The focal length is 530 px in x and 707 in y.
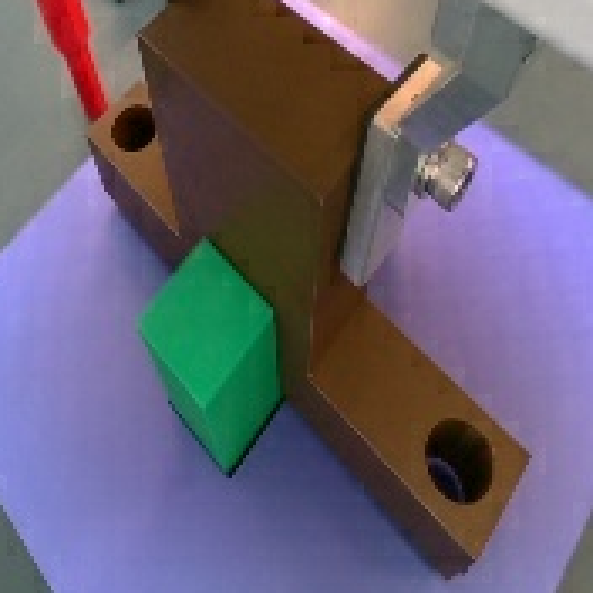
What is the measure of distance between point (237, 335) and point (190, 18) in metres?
0.069

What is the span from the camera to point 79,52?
287mm

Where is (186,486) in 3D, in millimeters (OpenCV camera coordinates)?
(-40, 52, 193)

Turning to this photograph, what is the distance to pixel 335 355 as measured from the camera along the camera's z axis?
7.37 inches

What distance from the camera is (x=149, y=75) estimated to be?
0.146 m

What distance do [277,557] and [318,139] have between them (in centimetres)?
11.3

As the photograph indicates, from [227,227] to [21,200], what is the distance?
0.670 ft

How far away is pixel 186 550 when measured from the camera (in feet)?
0.606

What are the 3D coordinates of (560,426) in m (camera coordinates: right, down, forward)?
(0.095, 0.035, 0.203)

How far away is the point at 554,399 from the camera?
0.678ft

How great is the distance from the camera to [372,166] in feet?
0.398

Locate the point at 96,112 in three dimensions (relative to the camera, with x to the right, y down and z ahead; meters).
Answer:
(-0.128, -0.088, 0.321)

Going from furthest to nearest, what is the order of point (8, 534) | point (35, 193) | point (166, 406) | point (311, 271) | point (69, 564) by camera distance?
point (35, 193)
point (8, 534)
point (166, 406)
point (69, 564)
point (311, 271)

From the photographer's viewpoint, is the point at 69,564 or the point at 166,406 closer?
the point at 69,564

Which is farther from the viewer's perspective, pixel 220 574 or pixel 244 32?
pixel 220 574

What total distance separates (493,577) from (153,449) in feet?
0.401

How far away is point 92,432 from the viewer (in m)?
0.199

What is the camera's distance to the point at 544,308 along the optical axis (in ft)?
0.720

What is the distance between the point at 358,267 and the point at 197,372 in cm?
5.1

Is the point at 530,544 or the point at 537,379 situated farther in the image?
the point at 537,379

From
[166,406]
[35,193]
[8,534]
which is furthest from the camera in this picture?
[35,193]

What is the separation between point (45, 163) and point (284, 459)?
220 millimetres

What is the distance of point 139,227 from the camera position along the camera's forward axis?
0.228 meters
